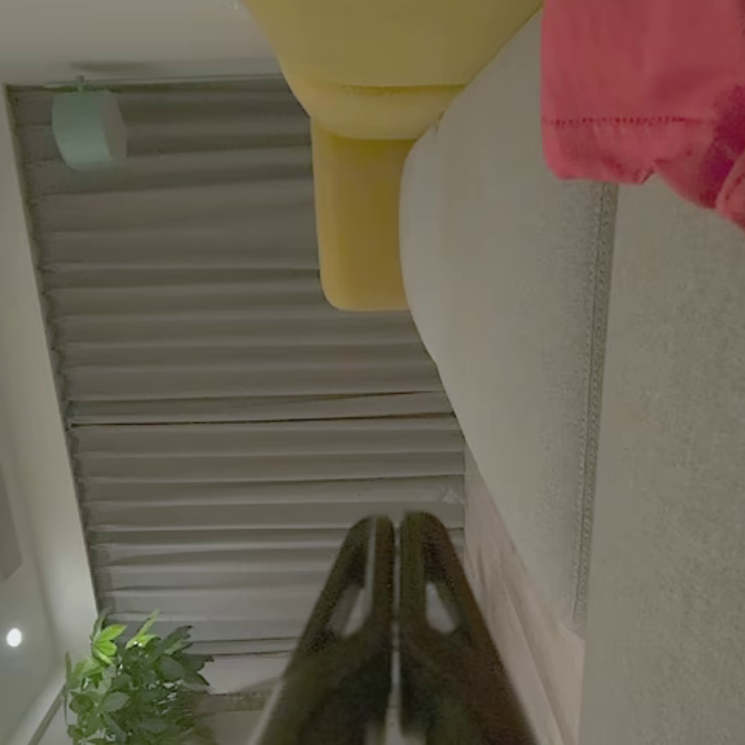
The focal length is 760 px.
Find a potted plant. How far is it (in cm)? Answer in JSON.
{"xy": [136, 685], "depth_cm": 343.3}
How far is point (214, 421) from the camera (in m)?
3.88
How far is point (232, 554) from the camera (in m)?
4.12
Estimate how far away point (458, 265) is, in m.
0.99
